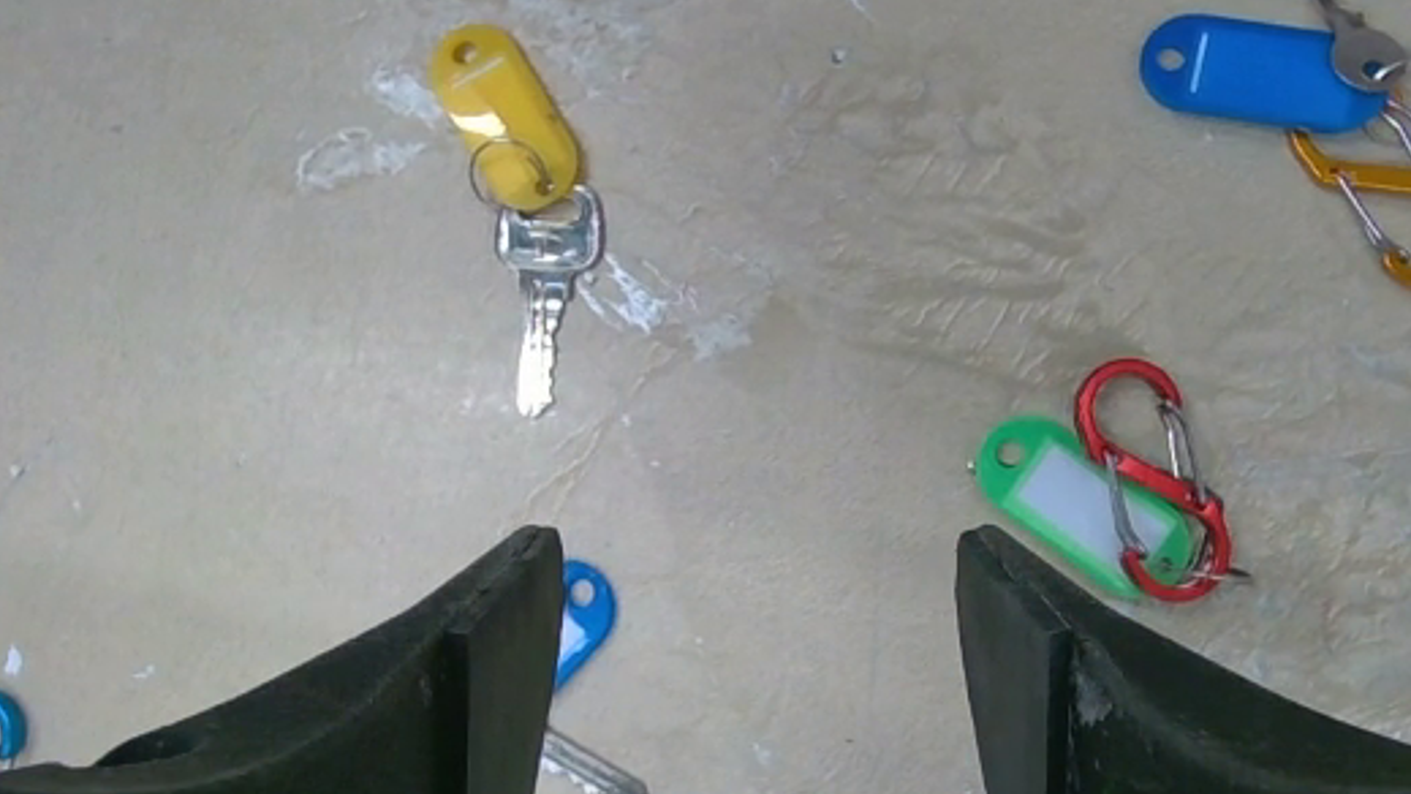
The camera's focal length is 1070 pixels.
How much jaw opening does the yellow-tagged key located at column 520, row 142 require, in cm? roughly 2 centimetres
